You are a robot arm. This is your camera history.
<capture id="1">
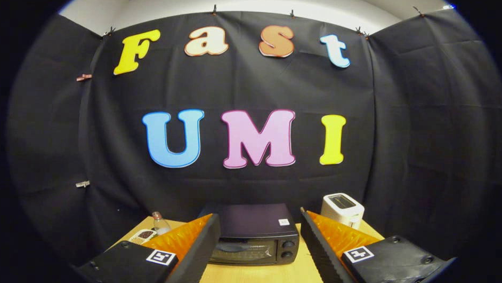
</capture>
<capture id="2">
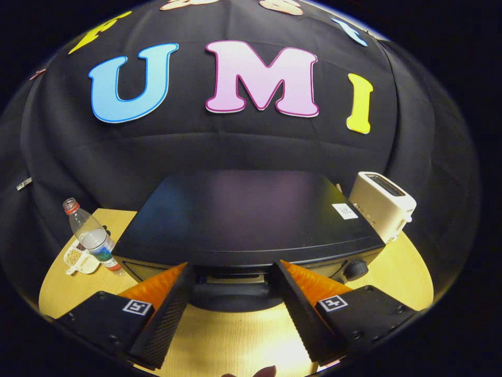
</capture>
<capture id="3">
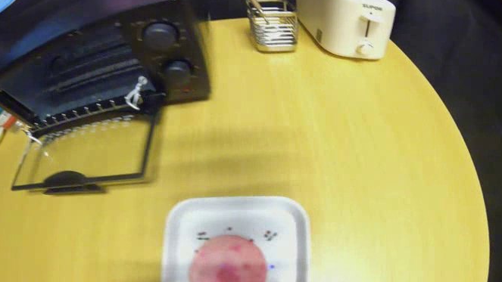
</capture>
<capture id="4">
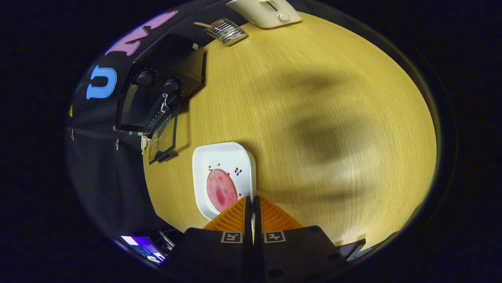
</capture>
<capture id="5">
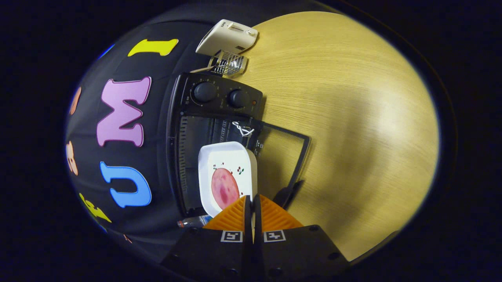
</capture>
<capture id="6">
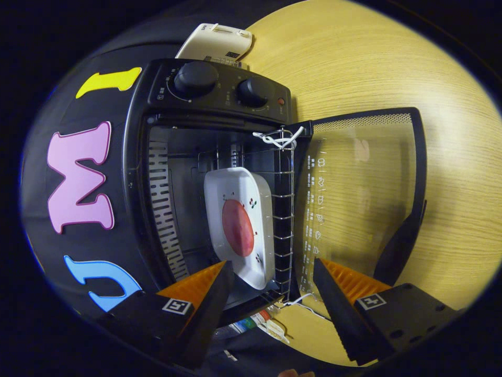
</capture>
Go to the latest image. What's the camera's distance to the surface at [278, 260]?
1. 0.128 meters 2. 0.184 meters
2
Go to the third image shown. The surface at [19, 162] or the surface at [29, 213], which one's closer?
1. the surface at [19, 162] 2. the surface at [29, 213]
2
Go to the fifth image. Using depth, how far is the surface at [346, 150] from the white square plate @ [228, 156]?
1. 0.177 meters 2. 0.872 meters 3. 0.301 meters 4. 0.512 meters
1
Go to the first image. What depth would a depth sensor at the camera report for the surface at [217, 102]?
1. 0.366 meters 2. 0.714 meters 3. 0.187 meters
2
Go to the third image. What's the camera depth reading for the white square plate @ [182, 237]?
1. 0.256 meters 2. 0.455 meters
1
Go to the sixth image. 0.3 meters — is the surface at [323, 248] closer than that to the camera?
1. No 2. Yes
2
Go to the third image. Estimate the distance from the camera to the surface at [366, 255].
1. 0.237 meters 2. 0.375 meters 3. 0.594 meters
1
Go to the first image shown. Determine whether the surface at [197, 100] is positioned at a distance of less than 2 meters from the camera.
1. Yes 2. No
1
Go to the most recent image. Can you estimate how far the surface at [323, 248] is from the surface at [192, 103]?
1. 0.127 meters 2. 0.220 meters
2
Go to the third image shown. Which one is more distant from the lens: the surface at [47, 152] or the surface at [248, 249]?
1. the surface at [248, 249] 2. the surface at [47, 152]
2
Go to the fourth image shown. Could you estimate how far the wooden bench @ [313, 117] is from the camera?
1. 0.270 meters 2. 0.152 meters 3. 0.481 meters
2
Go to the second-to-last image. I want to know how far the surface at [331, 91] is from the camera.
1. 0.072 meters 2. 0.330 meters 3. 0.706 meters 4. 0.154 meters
4
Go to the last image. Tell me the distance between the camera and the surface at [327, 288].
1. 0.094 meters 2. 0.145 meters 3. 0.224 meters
1
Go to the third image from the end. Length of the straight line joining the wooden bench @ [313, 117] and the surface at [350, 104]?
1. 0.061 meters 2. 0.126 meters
1
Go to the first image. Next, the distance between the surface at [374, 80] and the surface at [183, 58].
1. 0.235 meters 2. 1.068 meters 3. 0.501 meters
2
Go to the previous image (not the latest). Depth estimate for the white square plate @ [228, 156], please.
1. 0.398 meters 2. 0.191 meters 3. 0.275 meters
2
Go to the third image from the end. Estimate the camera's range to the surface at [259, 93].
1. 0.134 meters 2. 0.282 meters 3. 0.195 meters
3
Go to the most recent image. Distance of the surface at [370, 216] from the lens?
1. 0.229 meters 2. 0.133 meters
2
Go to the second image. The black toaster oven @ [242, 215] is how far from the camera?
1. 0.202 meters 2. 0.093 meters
1
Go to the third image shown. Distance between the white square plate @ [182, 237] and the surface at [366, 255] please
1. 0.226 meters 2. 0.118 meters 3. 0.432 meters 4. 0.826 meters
1
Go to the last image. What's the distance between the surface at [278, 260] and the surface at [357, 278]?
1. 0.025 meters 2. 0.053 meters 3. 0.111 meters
3
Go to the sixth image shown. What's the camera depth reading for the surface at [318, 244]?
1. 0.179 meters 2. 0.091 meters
1
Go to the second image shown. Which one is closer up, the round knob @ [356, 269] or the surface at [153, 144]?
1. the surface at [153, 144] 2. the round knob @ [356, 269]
2
